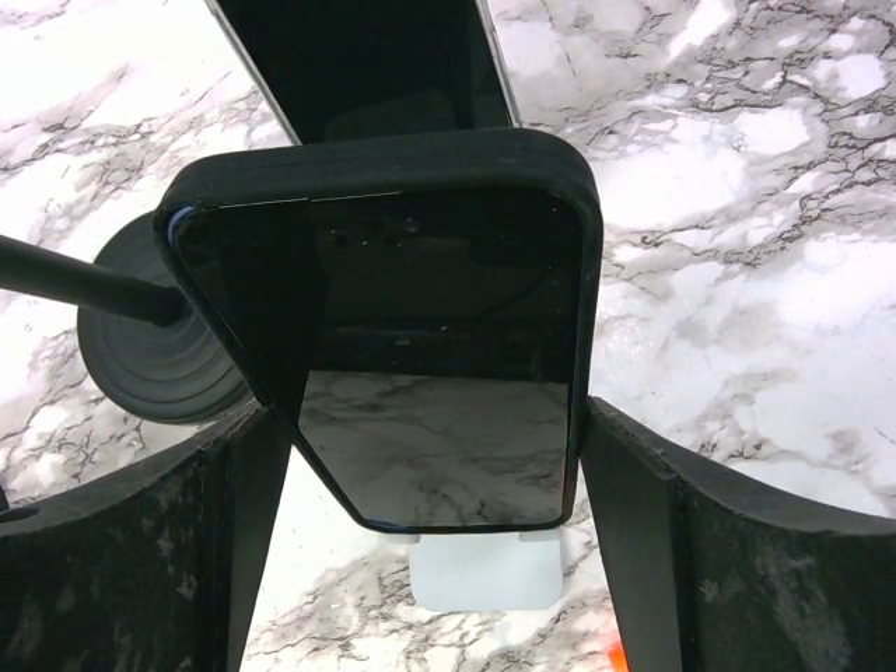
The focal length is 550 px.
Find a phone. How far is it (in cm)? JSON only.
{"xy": [396, 287], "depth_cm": 10.2}
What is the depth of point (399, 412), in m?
0.137
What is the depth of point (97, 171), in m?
0.303
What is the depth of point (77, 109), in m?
0.310
